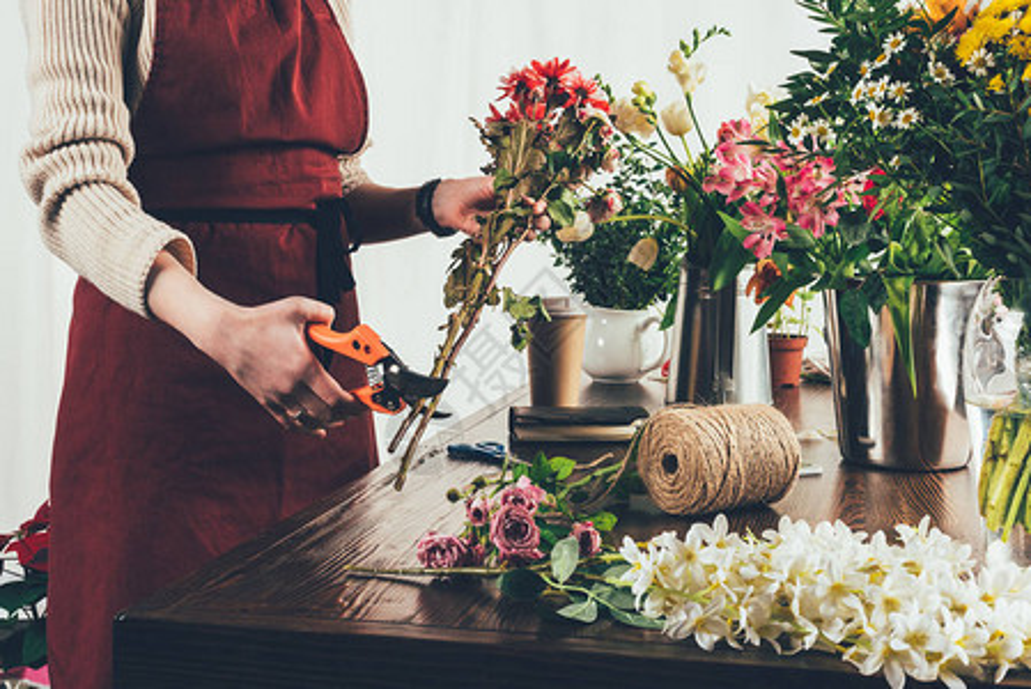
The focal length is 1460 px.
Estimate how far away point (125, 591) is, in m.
1.720
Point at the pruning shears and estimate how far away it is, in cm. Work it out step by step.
Position in the image: (377, 368)
Edge pixels: (311, 324), (423, 398)
Apparent size = √((423 - 311)² + (398 - 324)²) = 134 px
True size ≈ 13.2 cm
Depth = focal length × true size / apparent size = 1460 × 13.2 / 134 = 143.8 cm
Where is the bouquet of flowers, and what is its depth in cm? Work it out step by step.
Position in the image: (524, 191)
Edge pixels: (396, 485), (575, 67)
Apparent size = √((575 - 396)² + (485 - 67)²) = 455 px
True size ≈ 49.5 cm
Depth = focal length × true size / apparent size = 1460 × 49.5 / 455 = 158.8 cm
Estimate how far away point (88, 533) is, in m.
1.748
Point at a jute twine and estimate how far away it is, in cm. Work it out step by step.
Position in the image: (717, 458)
Edge pixels: (637, 462), (800, 451)
Apparent size = √((800 - 637)² + (462 - 451)²) = 163 px
True size ≈ 16.2 cm
Depth = focal length × true size / apparent size = 1460 × 16.2 / 163 = 145.1 cm
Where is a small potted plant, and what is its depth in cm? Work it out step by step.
Position in the image: (623, 269)
Edge pixels: (616, 380), (630, 148)
Apparent size = √((630 - 616)² + (380 - 148)²) = 232 px
True size ≈ 37.5 cm
Depth = focal length × true size / apparent size = 1460 × 37.5 / 232 = 236.0 cm
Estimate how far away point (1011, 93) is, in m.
1.242
